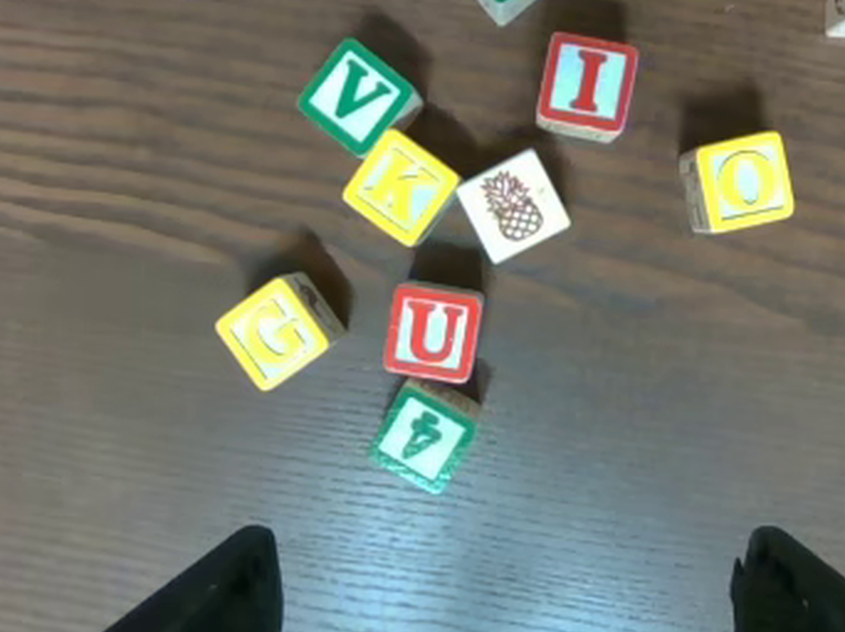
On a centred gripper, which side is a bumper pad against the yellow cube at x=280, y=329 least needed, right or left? right
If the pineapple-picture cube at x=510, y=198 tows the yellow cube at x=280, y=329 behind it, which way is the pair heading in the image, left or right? right
